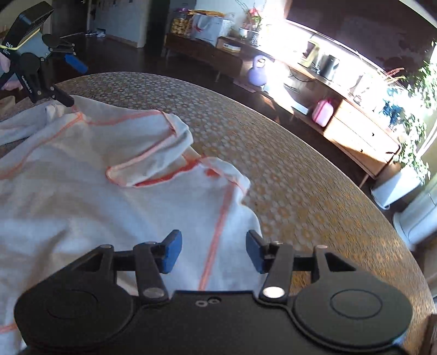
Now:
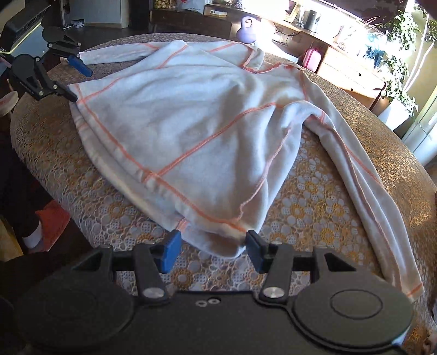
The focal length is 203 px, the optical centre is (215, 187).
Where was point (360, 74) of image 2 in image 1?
[373, 134]
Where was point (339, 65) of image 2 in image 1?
[351, 122]
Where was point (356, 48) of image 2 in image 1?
[372, 103]
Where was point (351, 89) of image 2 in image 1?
[361, 150]
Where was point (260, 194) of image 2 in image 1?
out of view
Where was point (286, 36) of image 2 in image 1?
[300, 82]
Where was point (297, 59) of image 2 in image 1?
[307, 109]
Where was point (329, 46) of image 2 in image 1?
[343, 99]
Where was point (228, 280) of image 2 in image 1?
out of view
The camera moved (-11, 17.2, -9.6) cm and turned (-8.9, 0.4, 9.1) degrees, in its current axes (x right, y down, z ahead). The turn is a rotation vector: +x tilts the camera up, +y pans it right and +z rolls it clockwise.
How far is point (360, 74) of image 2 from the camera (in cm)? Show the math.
In image 1: (373, 134)
Lens distortion: too large to triangulate
Depth: about 102.3 cm
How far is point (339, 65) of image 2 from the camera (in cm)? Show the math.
In image 1: (351, 122)
Lens distortion: too large to triangulate
Depth: about 109.5 cm
